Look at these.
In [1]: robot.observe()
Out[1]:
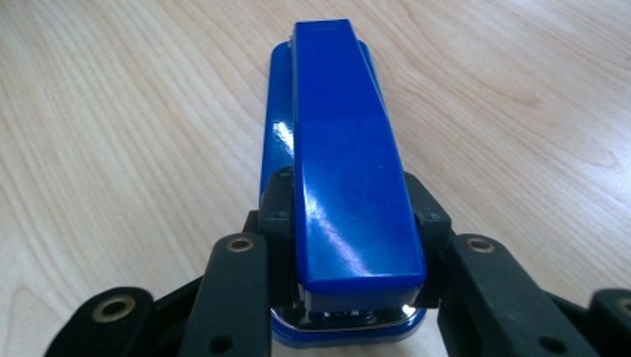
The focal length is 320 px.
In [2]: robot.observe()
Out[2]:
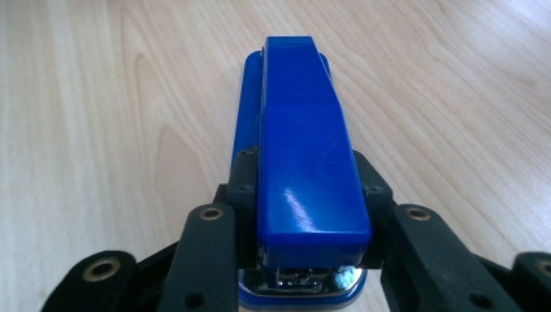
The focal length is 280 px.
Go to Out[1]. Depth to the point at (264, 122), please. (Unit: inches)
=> 5.9
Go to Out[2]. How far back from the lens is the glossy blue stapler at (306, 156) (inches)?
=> 3.3
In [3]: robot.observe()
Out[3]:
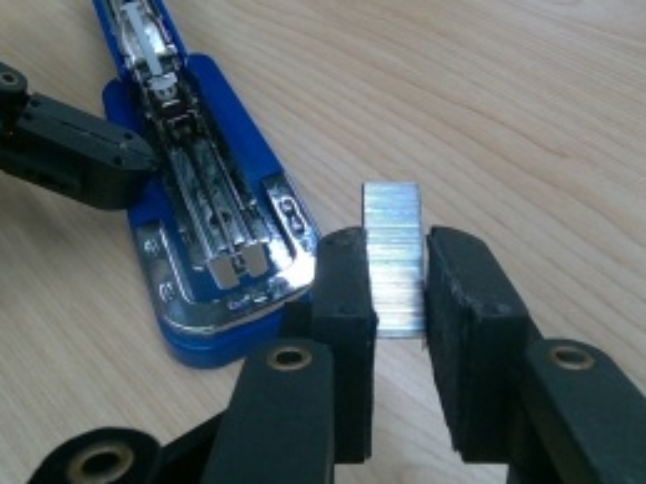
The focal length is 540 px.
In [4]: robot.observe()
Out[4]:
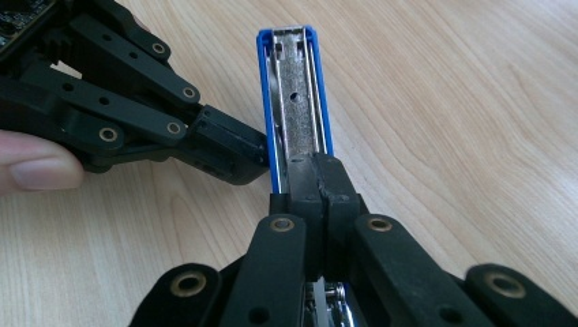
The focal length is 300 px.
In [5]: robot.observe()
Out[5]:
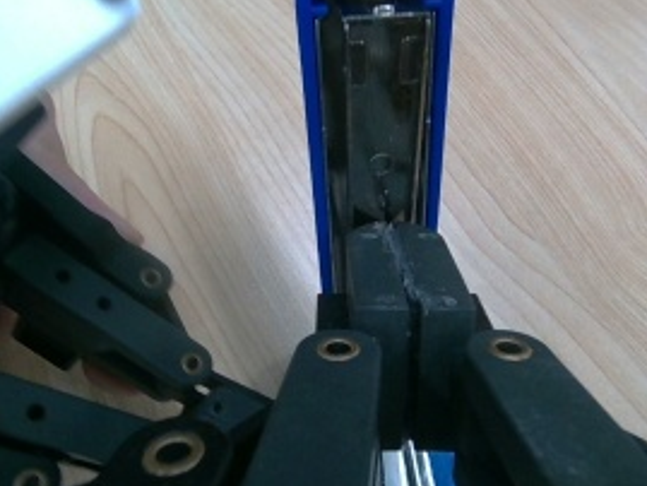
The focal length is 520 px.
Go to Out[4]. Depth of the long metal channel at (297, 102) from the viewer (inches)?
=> 4.0
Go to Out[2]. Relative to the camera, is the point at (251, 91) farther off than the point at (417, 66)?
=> No
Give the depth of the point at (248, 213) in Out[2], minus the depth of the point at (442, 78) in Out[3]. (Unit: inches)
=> -6.1
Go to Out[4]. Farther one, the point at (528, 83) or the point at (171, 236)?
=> point at (528, 83)
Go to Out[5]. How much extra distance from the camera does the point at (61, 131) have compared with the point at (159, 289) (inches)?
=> 4.1
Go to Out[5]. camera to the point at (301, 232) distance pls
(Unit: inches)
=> 8.0
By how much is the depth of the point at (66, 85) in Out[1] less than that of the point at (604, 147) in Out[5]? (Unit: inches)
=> 2.3
